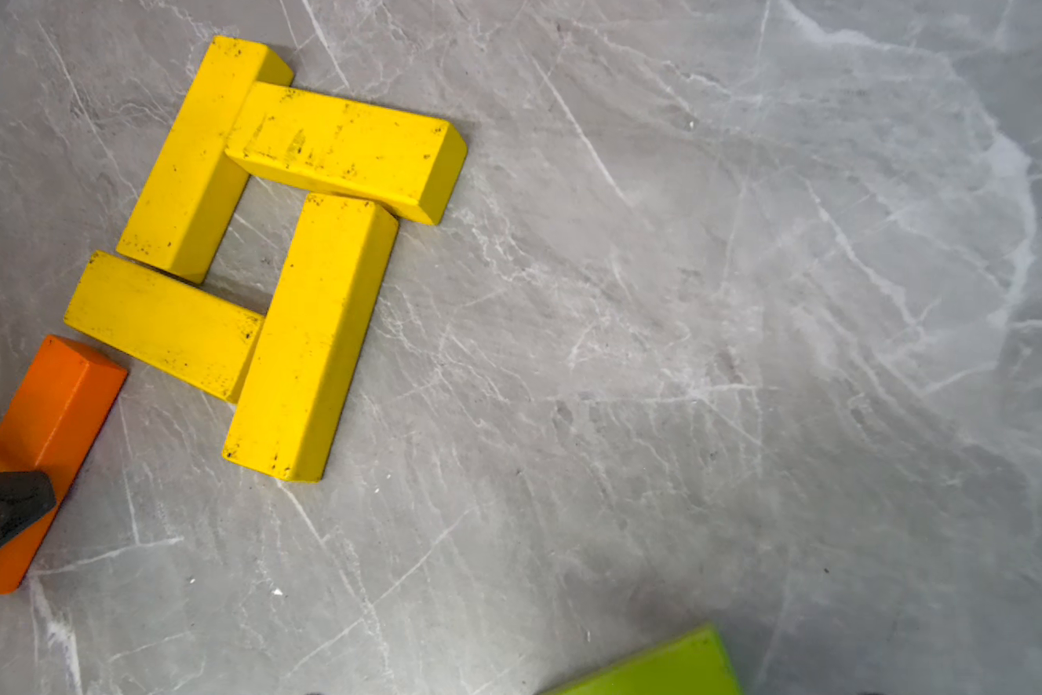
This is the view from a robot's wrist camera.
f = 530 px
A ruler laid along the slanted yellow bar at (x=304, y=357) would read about 90mm.
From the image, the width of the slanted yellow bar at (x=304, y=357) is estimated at 33mm.
